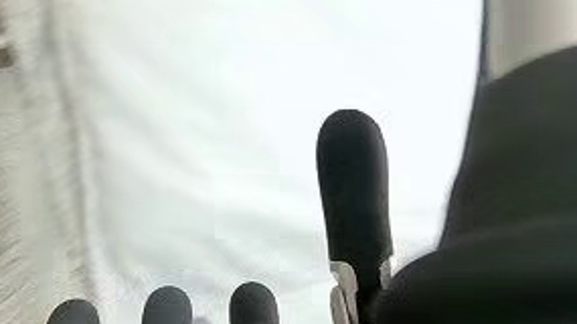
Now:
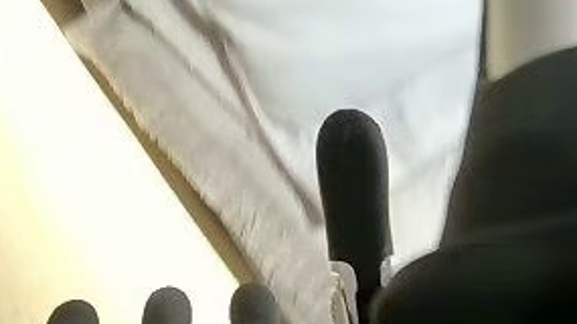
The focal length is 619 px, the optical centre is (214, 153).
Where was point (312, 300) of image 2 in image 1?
out of view
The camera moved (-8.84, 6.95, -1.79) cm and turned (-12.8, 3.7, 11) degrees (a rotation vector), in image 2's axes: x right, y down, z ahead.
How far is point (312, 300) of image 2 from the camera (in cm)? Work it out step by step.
Match in image 1: out of view, so can't triangulate
Depth by eye: about 43.9 cm
